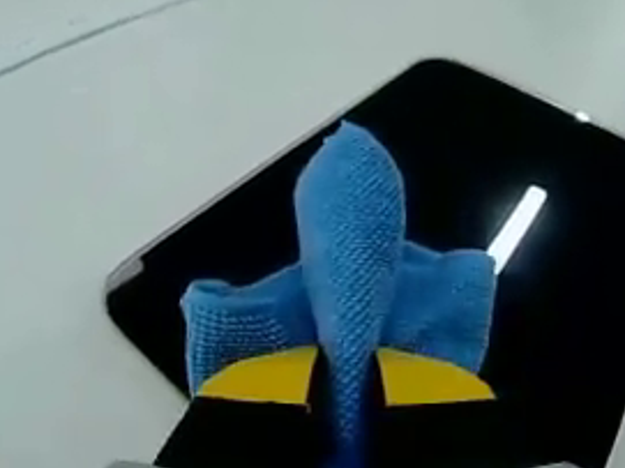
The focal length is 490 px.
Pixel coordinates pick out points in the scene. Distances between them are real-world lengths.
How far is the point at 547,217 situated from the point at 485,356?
0.07 meters

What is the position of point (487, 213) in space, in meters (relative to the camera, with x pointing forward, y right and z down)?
(0.183, 0.068, -0.007)

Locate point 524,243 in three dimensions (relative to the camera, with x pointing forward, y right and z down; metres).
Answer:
(0.173, 0.080, 0.006)

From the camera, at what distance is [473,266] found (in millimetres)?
142

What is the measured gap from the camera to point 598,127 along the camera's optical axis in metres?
0.23

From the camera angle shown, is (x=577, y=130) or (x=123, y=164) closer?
(x=123, y=164)

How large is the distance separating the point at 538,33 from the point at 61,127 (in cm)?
32.9

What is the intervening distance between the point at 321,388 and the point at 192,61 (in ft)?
0.70

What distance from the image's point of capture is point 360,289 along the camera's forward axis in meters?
0.12

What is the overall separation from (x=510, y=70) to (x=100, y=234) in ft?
0.82

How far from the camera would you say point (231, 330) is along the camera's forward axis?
115 mm

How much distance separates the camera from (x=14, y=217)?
0.567 ft

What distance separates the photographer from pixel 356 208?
0.13 meters

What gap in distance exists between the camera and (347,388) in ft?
0.35

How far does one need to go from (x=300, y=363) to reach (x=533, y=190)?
13.9 centimetres

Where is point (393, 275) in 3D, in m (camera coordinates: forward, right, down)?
(0.130, 0.021, 0.011)

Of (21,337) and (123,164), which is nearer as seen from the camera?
(21,337)

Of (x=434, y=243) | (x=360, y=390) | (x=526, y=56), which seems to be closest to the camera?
(x=360, y=390)

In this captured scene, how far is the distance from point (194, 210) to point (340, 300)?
0.08 meters

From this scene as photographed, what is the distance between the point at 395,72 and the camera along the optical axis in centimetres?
26.0

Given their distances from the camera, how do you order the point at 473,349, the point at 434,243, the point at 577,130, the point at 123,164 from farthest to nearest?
the point at 577,130 > the point at 123,164 > the point at 434,243 > the point at 473,349

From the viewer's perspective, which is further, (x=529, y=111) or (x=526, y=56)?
(x=526, y=56)

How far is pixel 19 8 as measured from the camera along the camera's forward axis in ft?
1.02
